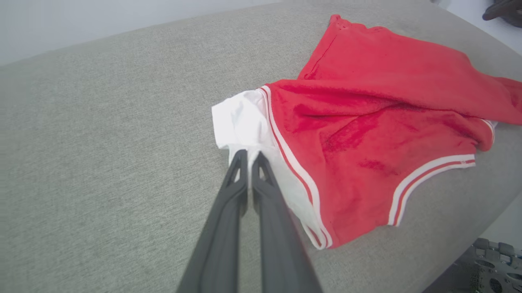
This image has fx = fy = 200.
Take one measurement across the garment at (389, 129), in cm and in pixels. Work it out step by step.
Actual span ≈ 23.2 cm
Opposite edges: (319, 43), (428, 177)
Span in pixels = sqrt((428 - 319)^2 + (177 - 43)^2) = 173 px
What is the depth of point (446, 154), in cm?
22.4
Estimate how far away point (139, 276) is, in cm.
14.9
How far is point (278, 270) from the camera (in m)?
0.054
